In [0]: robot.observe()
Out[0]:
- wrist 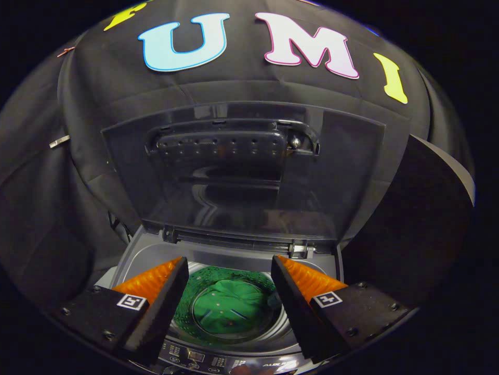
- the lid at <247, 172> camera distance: 212 mm.
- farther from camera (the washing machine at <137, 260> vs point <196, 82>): Point <196, 82>.
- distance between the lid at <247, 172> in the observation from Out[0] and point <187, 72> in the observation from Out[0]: 560 mm.
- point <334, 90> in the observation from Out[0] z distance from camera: 491 mm.
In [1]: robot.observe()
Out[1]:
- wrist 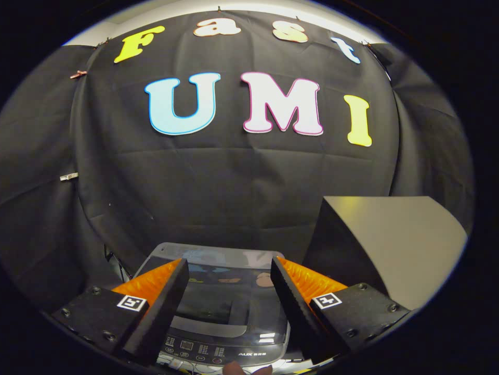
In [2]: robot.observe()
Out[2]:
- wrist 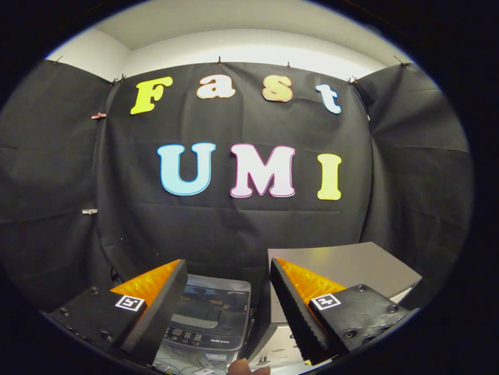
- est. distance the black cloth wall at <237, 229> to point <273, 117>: 739 mm.
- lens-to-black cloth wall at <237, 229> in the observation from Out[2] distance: 863 mm.
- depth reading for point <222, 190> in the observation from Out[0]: 231 mm.
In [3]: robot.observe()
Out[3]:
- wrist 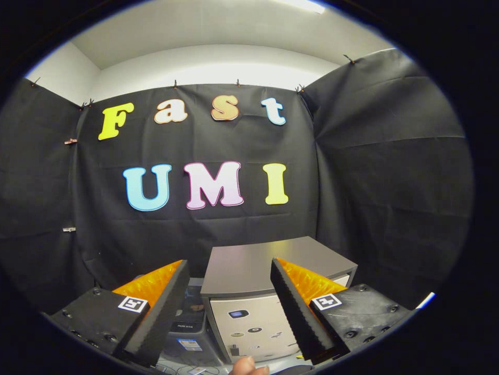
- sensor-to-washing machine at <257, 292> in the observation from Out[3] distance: 339 mm.
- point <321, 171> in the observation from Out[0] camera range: 205 mm.
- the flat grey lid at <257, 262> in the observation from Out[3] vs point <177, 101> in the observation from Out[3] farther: Point <177, 101> in the observation from Out[3].
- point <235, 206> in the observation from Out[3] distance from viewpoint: 1041 mm.
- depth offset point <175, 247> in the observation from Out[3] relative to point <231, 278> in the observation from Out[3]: 504 mm.
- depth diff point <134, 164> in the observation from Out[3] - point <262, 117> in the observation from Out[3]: -285 mm.
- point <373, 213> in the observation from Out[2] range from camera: 907 mm.
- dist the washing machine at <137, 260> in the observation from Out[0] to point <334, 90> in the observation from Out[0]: 830 mm.
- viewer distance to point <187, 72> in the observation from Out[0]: 451 mm.
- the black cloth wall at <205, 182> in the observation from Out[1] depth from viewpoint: 649 mm.
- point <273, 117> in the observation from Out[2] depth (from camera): 902 mm.
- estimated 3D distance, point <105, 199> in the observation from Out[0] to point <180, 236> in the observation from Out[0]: 867 mm.
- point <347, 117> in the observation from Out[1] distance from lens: 628 mm.
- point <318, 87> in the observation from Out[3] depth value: 1168 mm.
